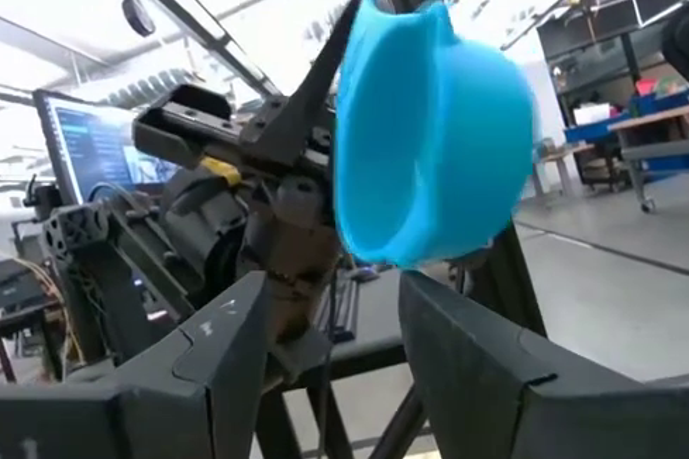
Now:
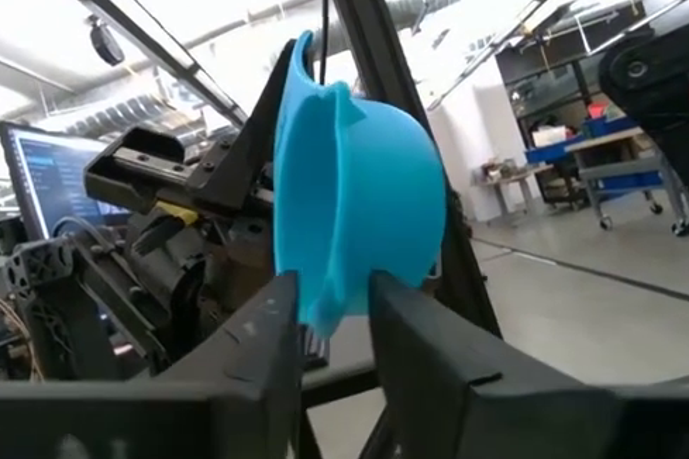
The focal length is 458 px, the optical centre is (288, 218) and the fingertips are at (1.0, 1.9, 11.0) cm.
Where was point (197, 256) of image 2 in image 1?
[233, 222]
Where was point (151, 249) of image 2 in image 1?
[187, 212]
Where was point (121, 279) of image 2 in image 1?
[155, 244]
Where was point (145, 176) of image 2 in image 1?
[193, 131]
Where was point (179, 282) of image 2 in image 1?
[213, 248]
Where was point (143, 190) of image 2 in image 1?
[190, 145]
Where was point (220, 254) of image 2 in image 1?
[266, 213]
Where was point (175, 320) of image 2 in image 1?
[208, 285]
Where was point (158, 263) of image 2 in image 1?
[192, 229]
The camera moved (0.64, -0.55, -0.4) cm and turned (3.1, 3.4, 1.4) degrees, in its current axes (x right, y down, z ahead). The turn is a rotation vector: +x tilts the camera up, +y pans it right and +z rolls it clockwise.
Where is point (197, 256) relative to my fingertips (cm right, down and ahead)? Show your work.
Same point in image 1: (233, 222)
Lens distortion: small
Without the rotation = (233, 222) rotated by (-3.1, -3.4, -1.4) degrees = (205, 249)
Parallax in x = 205 - 197 = 8 px, too small to triangulate
Depth ≈ 30.5 cm
Right of the camera = (x - centre x) × depth / focal length = (197 - 288) × 30.5 / 458 = -6.1 cm
Down from the camera = (y - centre y) × depth / focal length = (256 - 218) × 30.5 / 458 = 2.5 cm
From the fingertips = (right, down, depth) - fingertips = (-6.1, 2.5, 30.5) - (1.0, 1.9, 11.0) = (-7.1, 0.6, 19.5) cm
Would closing now pinch that exact spot? no
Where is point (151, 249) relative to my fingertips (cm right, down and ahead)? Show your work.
Same point in image 1: (187, 212)
Lens distortion: small
Without the rotation = (187, 212) rotated by (-3.1, -3.4, -1.4) degrees = (158, 240)
Parallax in y = 240 - 249 = -9 px, too small to triangulate
Depth ≈ 30.9 cm
Right of the camera = (x - centre x) × depth / focal length = (151 - 288) × 30.9 / 458 = -9.2 cm
Down from the camera = (y - centre y) × depth / focal length = (249 - 218) × 30.9 / 458 = 2.1 cm
From the fingertips = (right, down, depth) - fingertips = (-9.2, 2.1, 30.9) - (1.0, 1.9, 11.0) = (-10.2, 0.2, 19.9) cm
Would closing now pinch that exact spot? no
